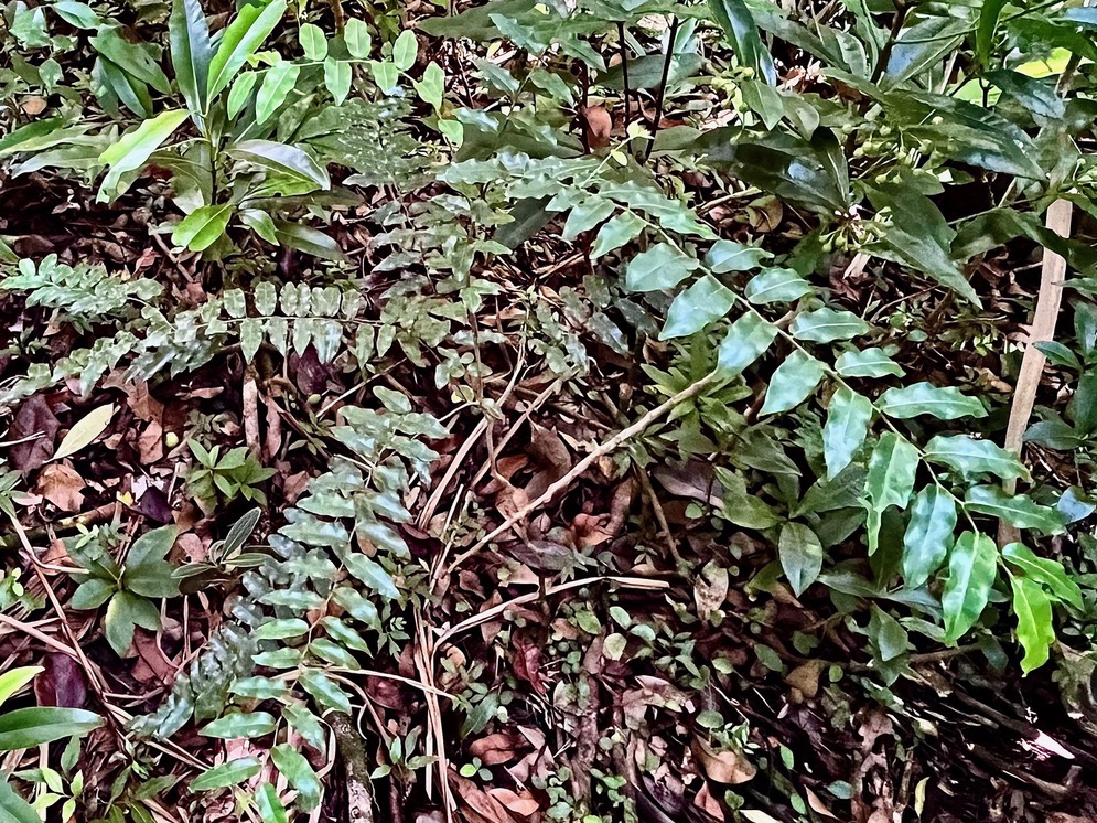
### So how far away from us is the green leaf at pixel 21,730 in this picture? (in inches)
It's 28.7 in away.

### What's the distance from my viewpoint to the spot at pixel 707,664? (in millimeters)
Its depth is about 979 mm.

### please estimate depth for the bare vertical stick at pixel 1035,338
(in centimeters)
It's 101.1 cm away.

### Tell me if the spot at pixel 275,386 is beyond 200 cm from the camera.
Nope.

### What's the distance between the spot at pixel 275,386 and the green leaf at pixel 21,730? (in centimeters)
approx 44.0 cm

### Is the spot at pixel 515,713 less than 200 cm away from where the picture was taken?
Yep.

